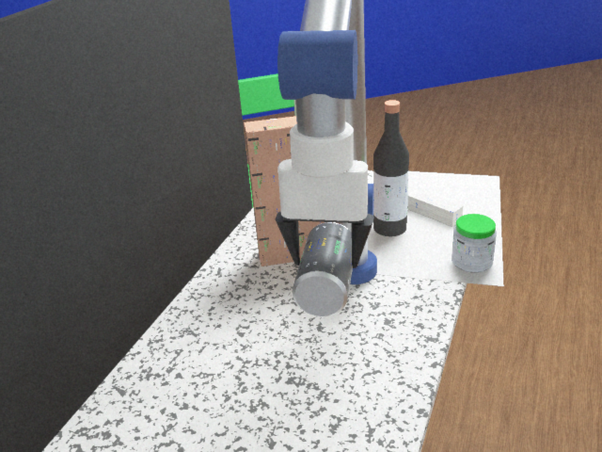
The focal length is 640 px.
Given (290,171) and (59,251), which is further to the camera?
(59,251)

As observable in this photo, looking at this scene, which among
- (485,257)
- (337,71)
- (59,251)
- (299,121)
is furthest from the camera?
(485,257)

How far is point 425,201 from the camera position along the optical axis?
148.9 centimetres

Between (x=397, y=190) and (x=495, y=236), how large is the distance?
0.750 ft

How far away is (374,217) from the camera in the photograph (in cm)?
144.3

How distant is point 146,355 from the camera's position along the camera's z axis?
3.792 ft

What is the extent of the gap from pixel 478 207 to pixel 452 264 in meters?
0.25

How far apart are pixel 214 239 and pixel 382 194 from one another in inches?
21.86

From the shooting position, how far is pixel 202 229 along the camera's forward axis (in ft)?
5.50

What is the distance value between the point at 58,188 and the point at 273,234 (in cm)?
42.8

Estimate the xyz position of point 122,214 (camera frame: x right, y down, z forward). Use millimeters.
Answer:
(-373, -25, 1341)

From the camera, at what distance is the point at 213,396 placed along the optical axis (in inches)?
41.77

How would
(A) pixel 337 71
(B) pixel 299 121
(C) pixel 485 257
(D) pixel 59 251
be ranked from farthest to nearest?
1. (C) pixel 485 257
2. (D) pixel 59 251
3. (B) pixel 299 121
4. (A) pixel 337 71

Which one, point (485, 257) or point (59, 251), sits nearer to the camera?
point (59, 251)

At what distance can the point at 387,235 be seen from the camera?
1.44 m

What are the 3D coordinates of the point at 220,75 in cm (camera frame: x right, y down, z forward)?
(-20.6, -38.5, 164.6)

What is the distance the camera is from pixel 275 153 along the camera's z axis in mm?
1240

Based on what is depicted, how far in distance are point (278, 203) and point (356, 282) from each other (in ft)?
0.73

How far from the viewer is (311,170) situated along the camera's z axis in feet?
2.30

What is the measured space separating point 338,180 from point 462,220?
2.107ft

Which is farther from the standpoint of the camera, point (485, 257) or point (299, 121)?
point (485, 257)

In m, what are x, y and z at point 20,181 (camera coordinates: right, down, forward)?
(-0.466, -0.074, 1.064)

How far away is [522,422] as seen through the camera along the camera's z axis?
214.9 cm
